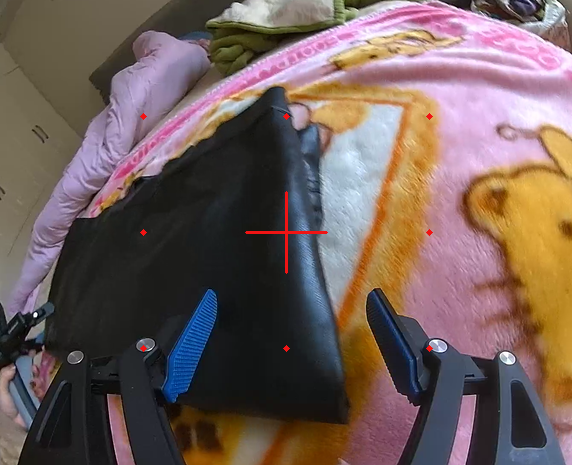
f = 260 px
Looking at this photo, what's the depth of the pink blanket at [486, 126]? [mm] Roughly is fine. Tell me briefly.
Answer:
Depth: 144 mm.
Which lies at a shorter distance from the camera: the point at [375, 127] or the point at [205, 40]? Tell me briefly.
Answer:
The point at [375, 127] is nearer the lens.
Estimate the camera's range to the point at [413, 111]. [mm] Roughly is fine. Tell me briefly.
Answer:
It's about 196 mm away.
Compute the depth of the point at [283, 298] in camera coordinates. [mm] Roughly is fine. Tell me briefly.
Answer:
Maybe 117 mm.
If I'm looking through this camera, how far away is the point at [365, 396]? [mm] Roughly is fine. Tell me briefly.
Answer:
99 mm.
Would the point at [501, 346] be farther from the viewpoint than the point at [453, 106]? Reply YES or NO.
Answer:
NO
